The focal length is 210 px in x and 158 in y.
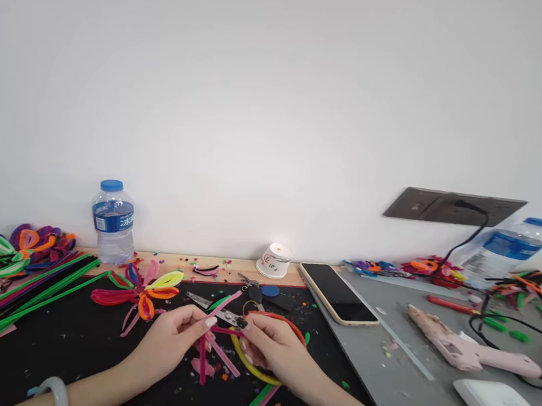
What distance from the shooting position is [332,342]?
1.225ft

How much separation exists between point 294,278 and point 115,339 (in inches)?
13.80

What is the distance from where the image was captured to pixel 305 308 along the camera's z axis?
0.417 m

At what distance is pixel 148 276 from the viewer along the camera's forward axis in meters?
0.348

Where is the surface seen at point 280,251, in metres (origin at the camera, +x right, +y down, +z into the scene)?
(0.015, 0.136, 0.462)

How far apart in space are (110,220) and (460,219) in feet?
2.257

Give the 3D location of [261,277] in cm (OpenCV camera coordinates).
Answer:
(-2.5, 21.0, 45.4)

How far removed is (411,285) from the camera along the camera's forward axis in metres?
0.560

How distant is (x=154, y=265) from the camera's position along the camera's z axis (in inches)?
13.84

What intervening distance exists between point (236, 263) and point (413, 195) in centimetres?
38.9

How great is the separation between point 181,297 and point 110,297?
115 mm

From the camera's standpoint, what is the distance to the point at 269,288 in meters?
0.414

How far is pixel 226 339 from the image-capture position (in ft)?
1.013

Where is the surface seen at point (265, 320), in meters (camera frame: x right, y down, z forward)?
(-0.010, 0.207, 0.289)

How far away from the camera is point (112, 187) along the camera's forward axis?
27.6cm

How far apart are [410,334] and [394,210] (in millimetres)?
280

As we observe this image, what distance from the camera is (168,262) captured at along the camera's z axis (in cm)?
41.5

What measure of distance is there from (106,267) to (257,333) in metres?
0.314
